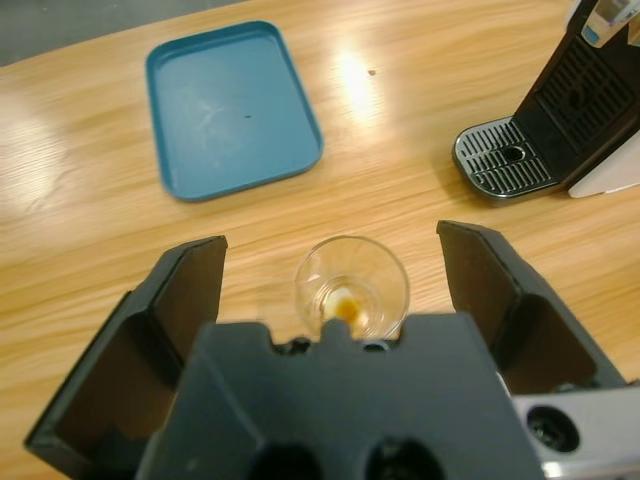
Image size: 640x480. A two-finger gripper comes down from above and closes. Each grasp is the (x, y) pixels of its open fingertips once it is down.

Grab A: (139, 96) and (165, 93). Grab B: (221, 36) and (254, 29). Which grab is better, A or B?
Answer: A

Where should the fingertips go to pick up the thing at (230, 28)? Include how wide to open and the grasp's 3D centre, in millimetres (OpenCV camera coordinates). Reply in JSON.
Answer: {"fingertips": [[287, 88], [310, 82]], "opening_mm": 28, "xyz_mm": [-32, -202, 345]}

